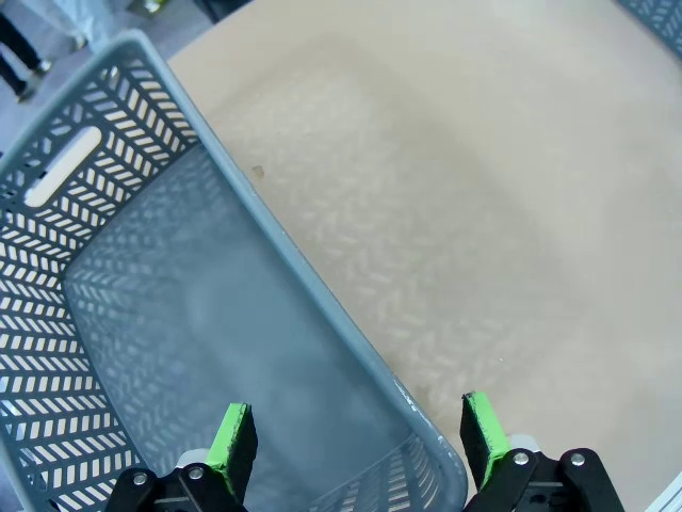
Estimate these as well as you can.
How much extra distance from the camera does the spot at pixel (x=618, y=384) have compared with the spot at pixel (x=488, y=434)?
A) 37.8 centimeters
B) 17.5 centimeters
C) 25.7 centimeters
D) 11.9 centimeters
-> D) 11.9 centimeters
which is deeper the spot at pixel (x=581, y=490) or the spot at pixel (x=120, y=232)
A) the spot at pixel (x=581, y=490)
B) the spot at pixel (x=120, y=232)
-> B) the spot at pixel (x=120, y=232)
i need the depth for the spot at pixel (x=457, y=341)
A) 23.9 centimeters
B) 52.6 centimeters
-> A) 23.9 centimeters
